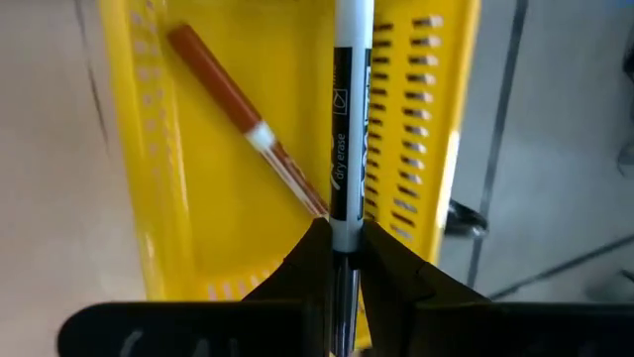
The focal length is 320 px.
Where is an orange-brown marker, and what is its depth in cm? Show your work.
Pixel: (233, 99)
Edge pixels: (174, 27), (322, 213)
Apparent size = sqrt((322 - 174)**2 + (213 - 27)**2) = 238 px
True size ~ 10.2 cm
Depth = focal length * true size / apparent size = 320 * 10.2 / 238 = 13.7 cm
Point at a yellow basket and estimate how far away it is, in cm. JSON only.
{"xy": [207, 207], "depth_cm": 14.7}
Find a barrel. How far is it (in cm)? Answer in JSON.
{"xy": [343, 227], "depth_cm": 8.9}
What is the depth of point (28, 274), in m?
0.129
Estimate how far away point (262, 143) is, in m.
0.139
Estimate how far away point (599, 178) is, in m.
2.114
